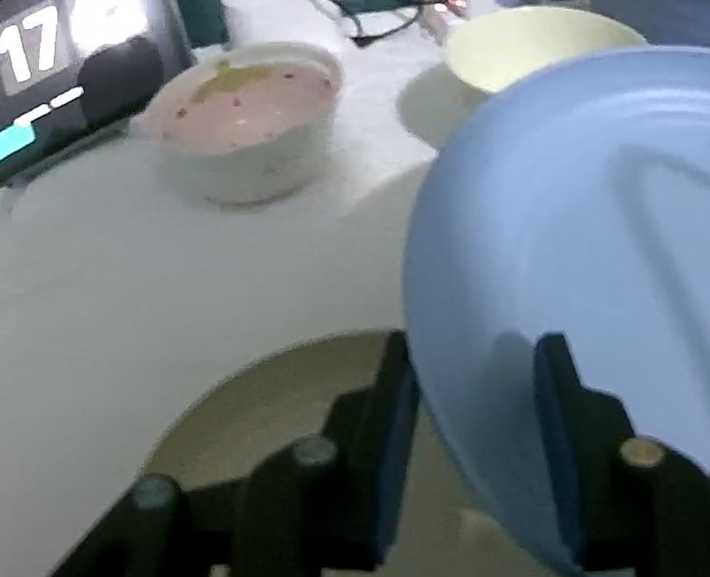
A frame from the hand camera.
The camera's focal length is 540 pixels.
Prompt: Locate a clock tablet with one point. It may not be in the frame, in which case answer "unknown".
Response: (37, 62)

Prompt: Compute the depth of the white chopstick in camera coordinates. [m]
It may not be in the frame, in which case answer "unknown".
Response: unknown

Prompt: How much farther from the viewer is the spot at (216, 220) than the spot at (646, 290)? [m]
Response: around 0.173 m

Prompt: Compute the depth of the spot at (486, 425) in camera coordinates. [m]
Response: around 0.107 m

